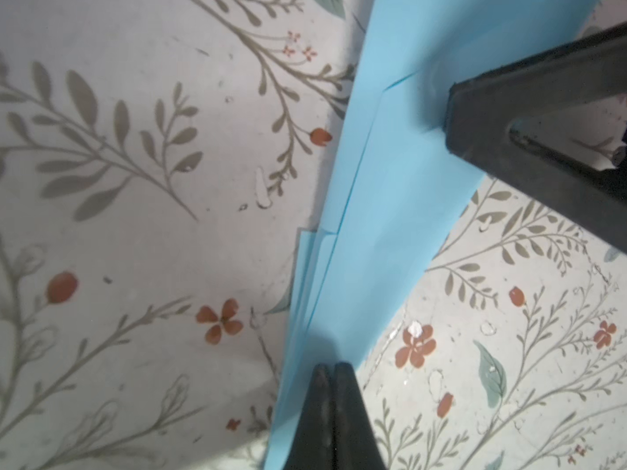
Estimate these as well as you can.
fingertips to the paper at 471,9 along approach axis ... 5.0 cm
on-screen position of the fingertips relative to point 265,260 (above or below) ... Below
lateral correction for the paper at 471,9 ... Right
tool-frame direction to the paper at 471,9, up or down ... Up
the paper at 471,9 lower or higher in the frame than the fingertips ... Higher
